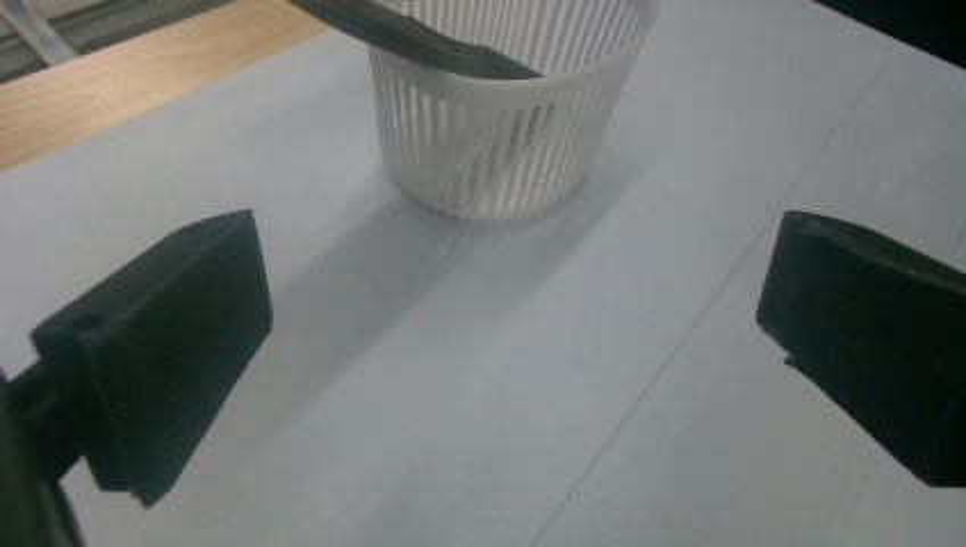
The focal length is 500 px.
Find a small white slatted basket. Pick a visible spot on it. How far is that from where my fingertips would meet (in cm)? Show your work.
Where the fingertips would meet: at (504, 252), depth ≈ 10.8 cm
Small white slatted basket: at (488, 142), depth ≈ 20.5 cm
Ahead = object depth − fingertip depth = 20.5 − 10.8 = 9.7 cm
Right of the fingertips ≈ -0.2 cm
Down from the fingertips ≈ -5.0 cm
Distance = √(ahead² + right² + down²) = √(9.7² + (-0.2)² + (-5.0)²) = 10.9 cm
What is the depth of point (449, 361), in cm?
21.9
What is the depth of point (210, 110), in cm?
28.4
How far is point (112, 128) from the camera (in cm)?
26.8
